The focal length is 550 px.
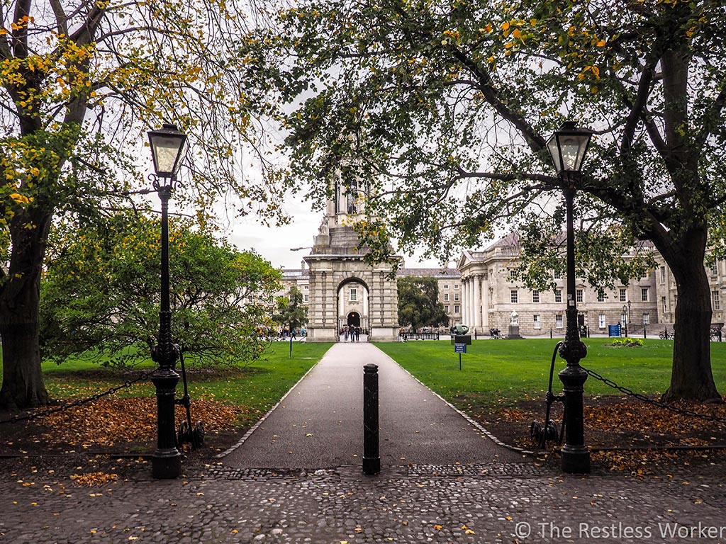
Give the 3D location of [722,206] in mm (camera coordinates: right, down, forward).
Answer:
(8115, -1482, 12438)

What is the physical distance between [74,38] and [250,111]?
137 inches

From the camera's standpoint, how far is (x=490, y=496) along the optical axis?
5.84m

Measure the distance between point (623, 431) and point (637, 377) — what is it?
31.8 feet

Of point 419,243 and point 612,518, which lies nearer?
point 612,518

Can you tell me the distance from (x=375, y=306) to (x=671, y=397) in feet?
126

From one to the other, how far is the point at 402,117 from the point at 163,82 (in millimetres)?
4256

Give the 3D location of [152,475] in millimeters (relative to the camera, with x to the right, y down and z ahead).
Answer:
(-2499, 2423, 6543)

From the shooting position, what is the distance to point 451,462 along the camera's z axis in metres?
7.24

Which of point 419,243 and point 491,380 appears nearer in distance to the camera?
point 419,243

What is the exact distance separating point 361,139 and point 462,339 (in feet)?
38.9

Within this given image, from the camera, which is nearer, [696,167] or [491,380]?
[696,167]

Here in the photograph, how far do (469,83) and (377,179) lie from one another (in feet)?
10.3

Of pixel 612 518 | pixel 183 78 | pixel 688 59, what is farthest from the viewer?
pixel 183 78

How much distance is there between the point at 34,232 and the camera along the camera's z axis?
33.4 feet

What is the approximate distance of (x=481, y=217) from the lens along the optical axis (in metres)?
12.6

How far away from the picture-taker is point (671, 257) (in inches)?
437

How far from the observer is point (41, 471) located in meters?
6.77

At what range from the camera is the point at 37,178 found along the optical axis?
8.33 m

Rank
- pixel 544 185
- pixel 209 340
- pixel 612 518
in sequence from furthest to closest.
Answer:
pixel 209 340 → pixel 544 185 → pixel 612 518

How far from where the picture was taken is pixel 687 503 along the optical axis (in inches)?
216

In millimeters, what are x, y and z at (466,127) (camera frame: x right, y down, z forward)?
(2220, -3084, 11766)

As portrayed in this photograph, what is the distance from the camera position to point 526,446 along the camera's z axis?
796 centimetres
